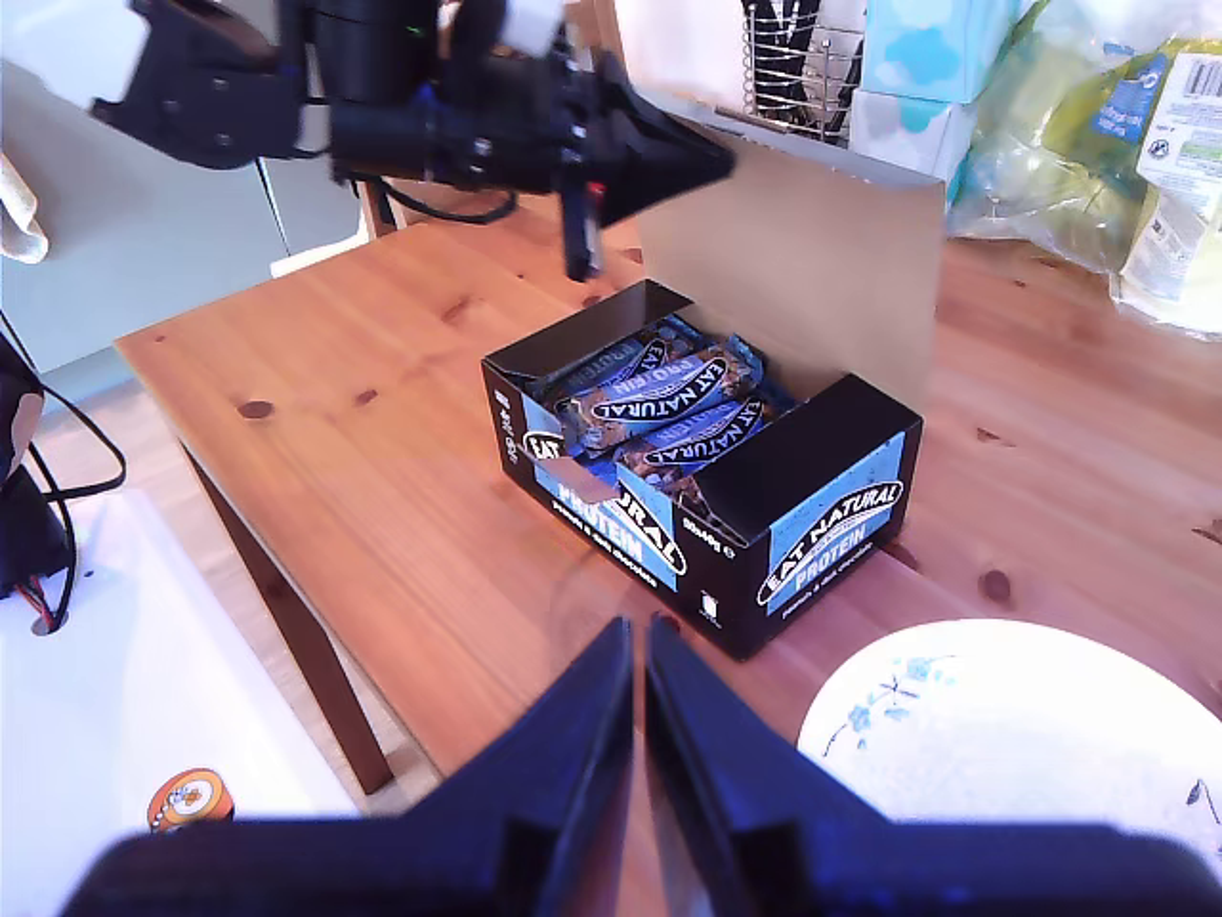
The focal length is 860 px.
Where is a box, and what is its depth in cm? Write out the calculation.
Location: (930, 48)
Edge pixels: (865, 51), (997, 51)
Size in pixels = 997 - 865 = 132 px
Physical size ≈ 10.9 cm
Depth = focal length · physical size / size in pixels = 860 · 10.9 / 132 = 71.0 cm
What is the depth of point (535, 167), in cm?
40.8
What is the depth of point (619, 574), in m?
0.519
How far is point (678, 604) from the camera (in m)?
0.482
